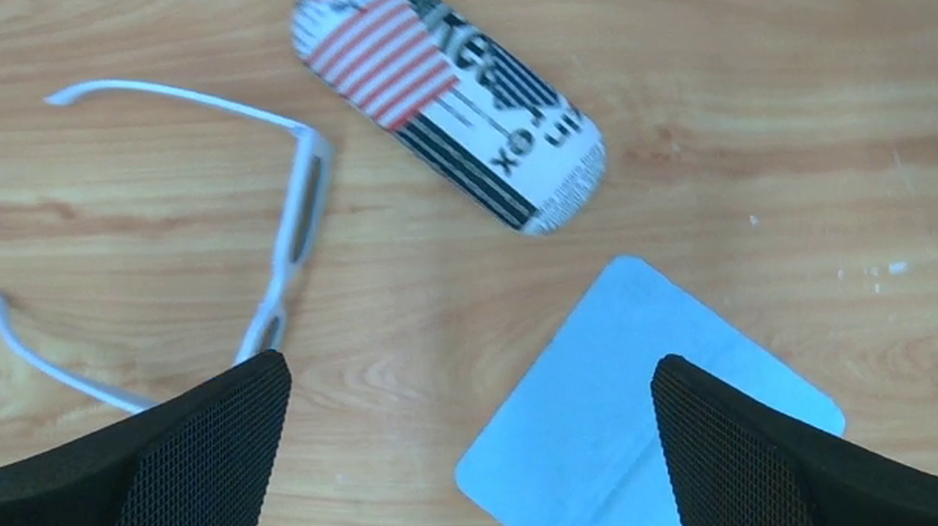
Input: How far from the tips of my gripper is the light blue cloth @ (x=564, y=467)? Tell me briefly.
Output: Estimated at 19.1cm.
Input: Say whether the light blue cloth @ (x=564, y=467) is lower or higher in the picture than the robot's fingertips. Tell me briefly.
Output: The light blue cloth @ (x=564, y=467) is lower in the picture.
